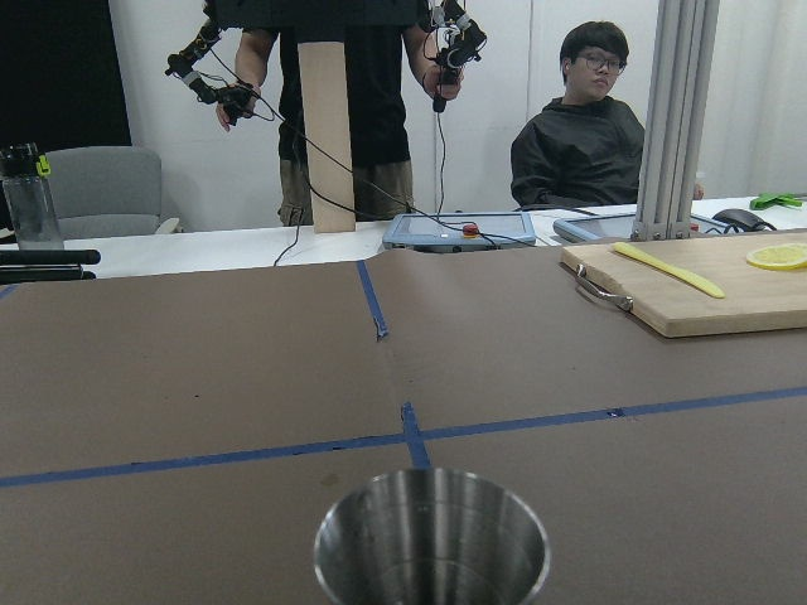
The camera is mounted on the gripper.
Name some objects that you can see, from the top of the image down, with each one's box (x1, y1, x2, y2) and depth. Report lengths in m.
clear water bottle: [0, 142, 64, 250]; 0.953 m
gray office chair: [45, 146, 180, 239]; 2.162 m
green object: [749, 193, 802, 210]; 1.424 m
black computer mouse: [712, 208, 775, 232]; 1.219 m
wooden cutting board: [561, 231, 807, 338]; 0.519 m
yellow plastic knife: [613, 242, 725, 299]; 0.568 m
lemon slice: [746, 243, 807, 270]; 0.613 m

